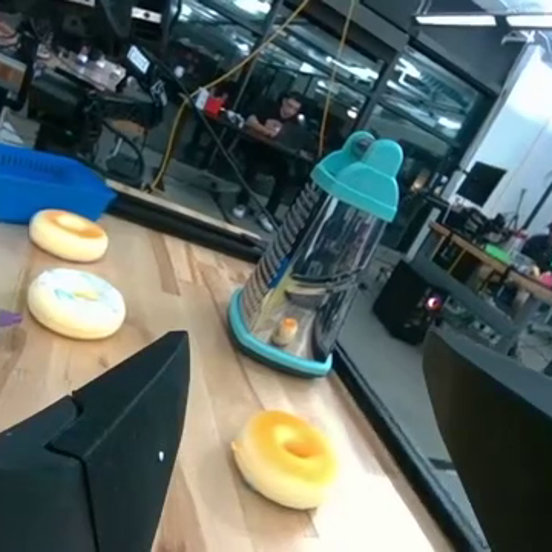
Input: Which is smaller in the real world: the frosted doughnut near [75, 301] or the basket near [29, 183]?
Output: The frosted doughnut.
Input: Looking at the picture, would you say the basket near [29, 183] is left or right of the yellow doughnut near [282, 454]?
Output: Left.
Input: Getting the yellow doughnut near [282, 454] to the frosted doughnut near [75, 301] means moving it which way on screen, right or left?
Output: Left.
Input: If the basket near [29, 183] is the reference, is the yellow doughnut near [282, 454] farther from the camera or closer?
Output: Closer.
